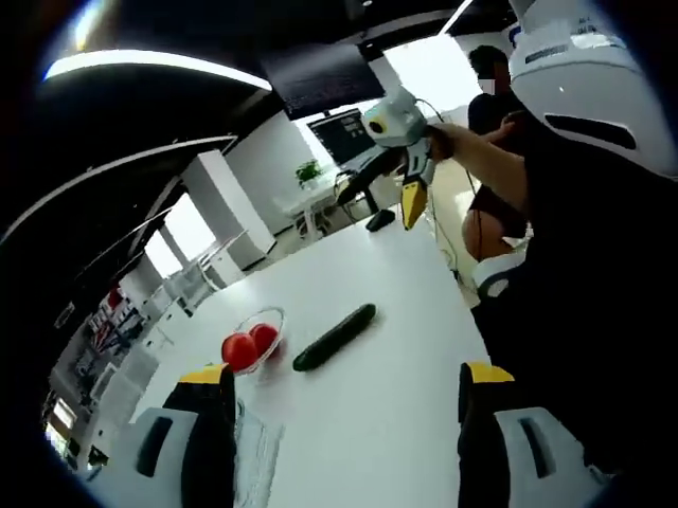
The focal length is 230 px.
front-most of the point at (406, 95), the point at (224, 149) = The point at (406, 95)
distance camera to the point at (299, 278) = 0.7m
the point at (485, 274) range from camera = 0.4m
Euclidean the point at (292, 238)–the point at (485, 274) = 4.0m
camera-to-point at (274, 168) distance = 4.4m
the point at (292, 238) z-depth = 4.1m
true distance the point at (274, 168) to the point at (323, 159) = 1.1m
